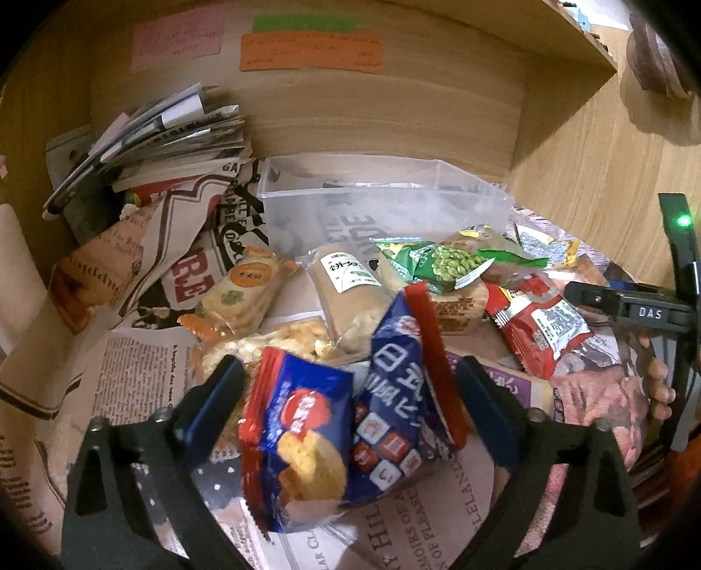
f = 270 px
Prompt: Find a green pea packet. Give the pixel, then the depth in millimeters.
Response: (438, 263), 145 mm

Prompt: Give a pixel on the red packet, and its distance along the optical axis in millimeters.
Response: (543, 325), 148 mm

Prompt: How far from point (426, 107) is point (187, 405)?
Response: 476 mm

Prompt: Which is nearer to the camera, would you say: point (331, 348) or point (367, 64)?
Response: point (331, 348)

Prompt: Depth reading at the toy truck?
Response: I can't tell, because I don't see any toy truck.

